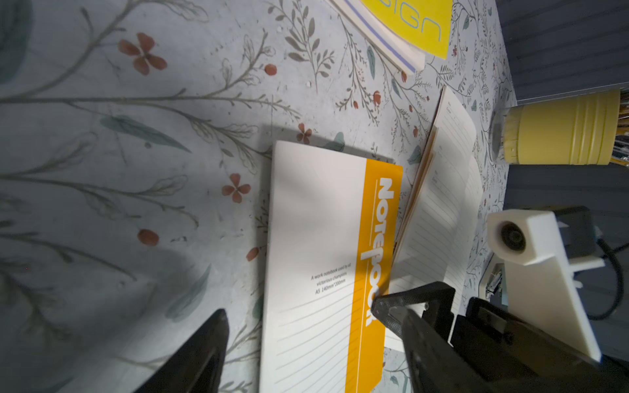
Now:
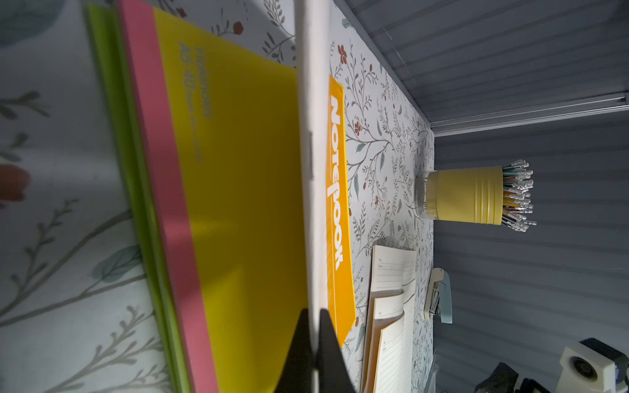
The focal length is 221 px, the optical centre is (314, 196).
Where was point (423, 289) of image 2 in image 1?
[480, 261]
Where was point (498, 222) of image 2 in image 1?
[606, 157]
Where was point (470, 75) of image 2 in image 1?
[583, 3]
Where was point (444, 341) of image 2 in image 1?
hidden
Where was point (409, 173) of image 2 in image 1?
[488, 98]
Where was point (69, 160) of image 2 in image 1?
out of view
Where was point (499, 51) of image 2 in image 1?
out of view
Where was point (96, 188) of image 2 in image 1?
out of view
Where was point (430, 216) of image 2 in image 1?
[506, 160]
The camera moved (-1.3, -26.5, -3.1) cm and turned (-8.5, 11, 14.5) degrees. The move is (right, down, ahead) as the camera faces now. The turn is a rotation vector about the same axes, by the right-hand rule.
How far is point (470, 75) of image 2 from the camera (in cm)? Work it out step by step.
Same point in image 1: (583, 3)
Lens distortion: small, but non-square pixels can throw off triangulation
Estimated depth ~ 45.2 cm
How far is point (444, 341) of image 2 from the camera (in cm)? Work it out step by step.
Same point in image 1: hidden, so can't triangulate
Estimated depth ~ 76.3 cm
